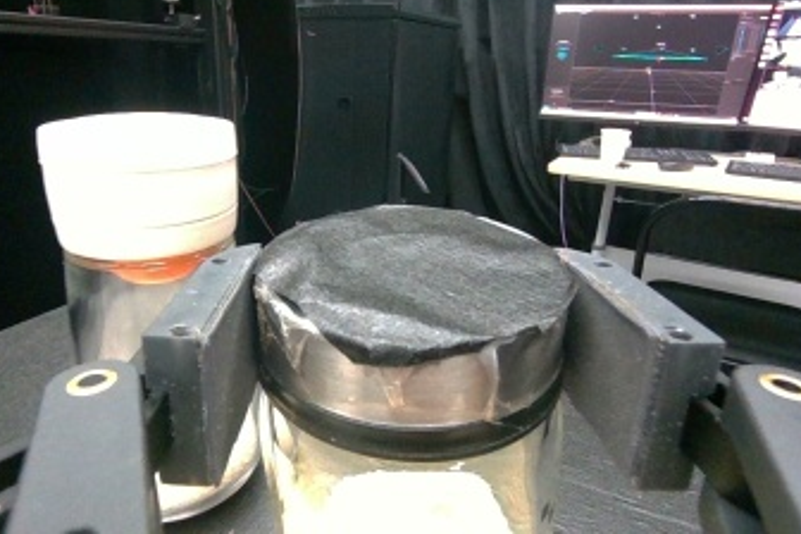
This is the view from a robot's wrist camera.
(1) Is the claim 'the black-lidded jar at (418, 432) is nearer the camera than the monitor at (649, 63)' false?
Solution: No.
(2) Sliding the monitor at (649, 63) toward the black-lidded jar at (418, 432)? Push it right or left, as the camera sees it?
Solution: Left.
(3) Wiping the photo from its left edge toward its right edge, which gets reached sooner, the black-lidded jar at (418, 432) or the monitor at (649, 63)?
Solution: The black-lidded jar.
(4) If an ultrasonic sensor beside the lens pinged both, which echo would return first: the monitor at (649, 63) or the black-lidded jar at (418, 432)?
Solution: The black-lidded jar.
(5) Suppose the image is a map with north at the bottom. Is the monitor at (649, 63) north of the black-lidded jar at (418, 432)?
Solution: No.
